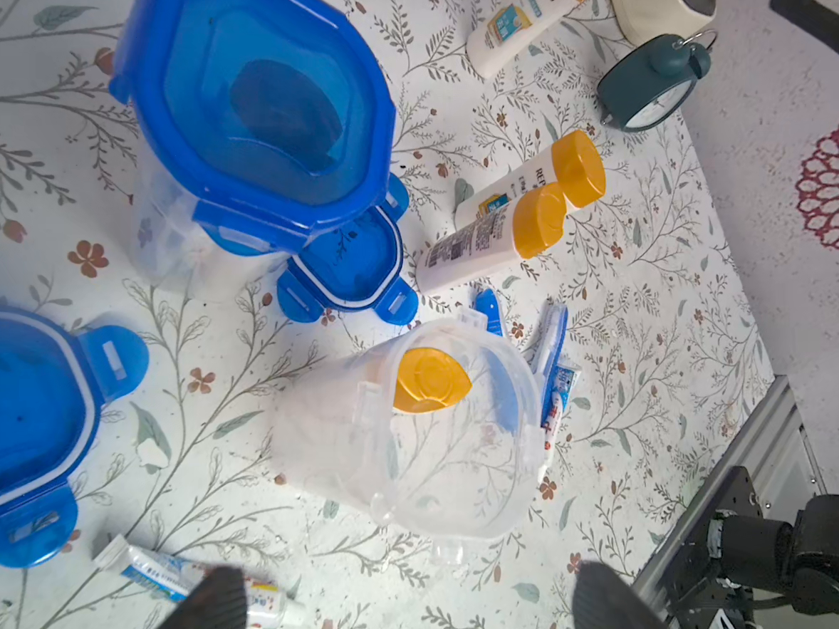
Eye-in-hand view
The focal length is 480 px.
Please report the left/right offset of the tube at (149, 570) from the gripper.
12.2 centimetres to the left
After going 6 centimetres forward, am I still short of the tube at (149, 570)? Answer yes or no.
Yes
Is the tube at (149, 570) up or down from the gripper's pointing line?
Down
